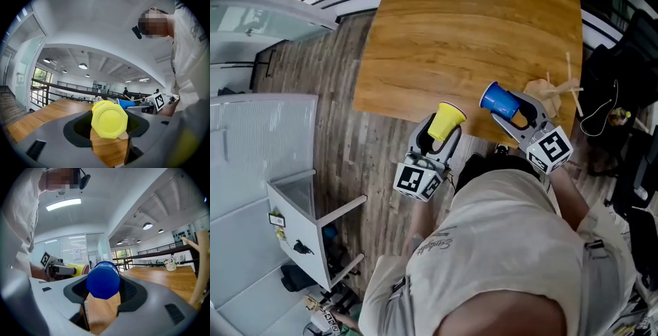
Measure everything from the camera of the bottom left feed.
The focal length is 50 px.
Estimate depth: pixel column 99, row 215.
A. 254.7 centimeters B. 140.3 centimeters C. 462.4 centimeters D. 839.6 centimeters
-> A
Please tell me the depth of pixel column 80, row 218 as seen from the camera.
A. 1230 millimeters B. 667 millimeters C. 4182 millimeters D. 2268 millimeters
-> D
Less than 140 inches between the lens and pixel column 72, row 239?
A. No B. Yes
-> B
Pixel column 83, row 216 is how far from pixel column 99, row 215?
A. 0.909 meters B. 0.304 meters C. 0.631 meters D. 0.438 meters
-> A
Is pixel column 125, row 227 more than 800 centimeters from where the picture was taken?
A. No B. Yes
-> A
